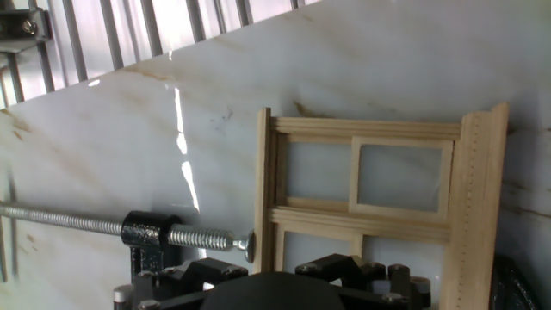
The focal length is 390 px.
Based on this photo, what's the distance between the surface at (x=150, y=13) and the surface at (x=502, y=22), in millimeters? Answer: 249
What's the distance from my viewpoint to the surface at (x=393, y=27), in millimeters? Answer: 247
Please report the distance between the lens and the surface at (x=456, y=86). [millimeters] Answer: 237
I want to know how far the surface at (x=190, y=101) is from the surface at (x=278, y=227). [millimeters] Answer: 119
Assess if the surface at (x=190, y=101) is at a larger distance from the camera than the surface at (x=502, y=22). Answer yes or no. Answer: yes
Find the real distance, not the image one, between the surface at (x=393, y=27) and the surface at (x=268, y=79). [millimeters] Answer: 90
